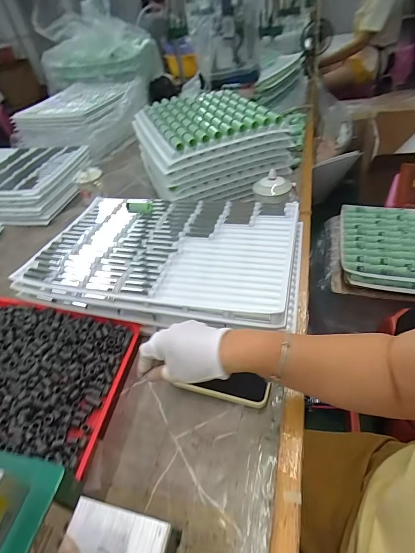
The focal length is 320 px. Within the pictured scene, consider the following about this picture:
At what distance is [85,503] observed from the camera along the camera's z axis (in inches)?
13.84

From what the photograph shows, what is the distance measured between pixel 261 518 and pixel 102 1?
189.7 centimetres

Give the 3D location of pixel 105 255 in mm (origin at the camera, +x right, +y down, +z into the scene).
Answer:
(-198, -41, 615)

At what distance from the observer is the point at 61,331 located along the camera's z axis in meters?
0.538

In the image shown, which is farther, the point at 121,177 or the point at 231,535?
the point at 121,177

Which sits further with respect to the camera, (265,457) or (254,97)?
(254,97)

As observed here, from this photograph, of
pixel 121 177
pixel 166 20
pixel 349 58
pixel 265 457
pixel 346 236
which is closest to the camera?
pixel 265 457

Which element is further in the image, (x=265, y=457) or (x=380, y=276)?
(x=380, y=276)

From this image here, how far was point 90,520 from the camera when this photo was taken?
1.116 ft

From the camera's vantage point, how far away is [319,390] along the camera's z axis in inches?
14.12

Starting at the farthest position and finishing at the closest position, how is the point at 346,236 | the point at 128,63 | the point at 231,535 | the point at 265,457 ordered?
the point at 128,63
the point at 346,236
the point at 265,457
the point at 231,535

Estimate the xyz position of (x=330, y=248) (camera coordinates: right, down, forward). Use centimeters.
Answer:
(38.9, -9.0, 100.6)

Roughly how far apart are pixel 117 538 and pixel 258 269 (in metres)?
0.400

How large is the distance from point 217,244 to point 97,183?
50.4 centimetres

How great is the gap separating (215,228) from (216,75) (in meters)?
0.666

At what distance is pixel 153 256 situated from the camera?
59.6 centimetres

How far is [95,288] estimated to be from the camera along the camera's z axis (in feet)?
1.774

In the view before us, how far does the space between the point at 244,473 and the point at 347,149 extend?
6.065 ft

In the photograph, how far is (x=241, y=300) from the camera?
0.486 metres

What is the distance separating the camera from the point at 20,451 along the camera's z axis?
408 millimetres

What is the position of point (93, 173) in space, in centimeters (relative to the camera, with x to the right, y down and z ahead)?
(-33.3, -30.0, 92.6)

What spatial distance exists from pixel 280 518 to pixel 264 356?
0.172 meters

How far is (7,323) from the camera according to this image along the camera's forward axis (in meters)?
0.554
